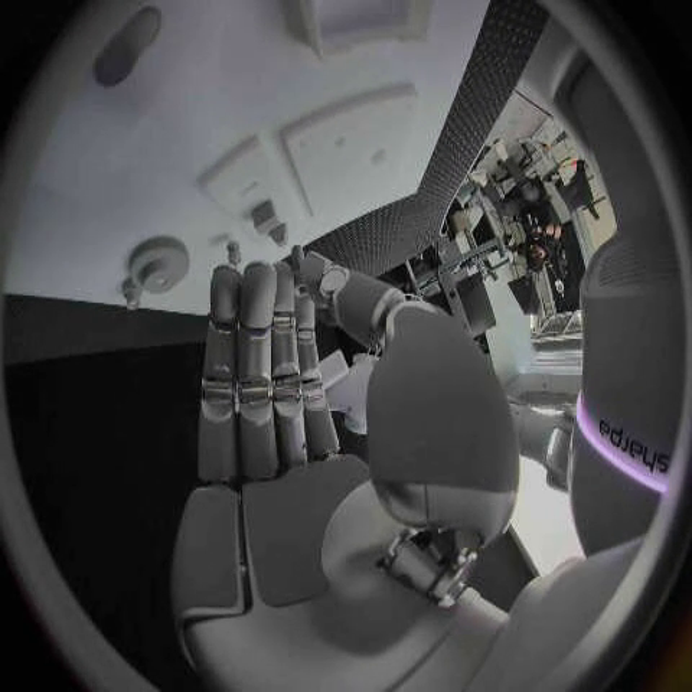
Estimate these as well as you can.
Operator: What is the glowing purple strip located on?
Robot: On the dark grey robot part at the right.
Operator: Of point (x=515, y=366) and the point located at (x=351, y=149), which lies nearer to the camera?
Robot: point located at (x=351, y=149)
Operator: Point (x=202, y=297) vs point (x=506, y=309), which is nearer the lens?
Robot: point (x=202, y=297)
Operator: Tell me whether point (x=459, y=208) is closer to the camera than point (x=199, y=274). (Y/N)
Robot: N.
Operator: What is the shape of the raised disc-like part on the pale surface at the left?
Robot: Round.
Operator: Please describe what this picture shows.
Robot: A fisheye wrist-camera view shows a grey robotic hand with jointed fingers held near a pale surface bearing several raised parts, with a cluttered room in the background.
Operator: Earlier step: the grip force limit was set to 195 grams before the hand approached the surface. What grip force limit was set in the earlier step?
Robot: The grip force limit was set to 195 grams.
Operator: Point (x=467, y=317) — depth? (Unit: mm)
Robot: 1094
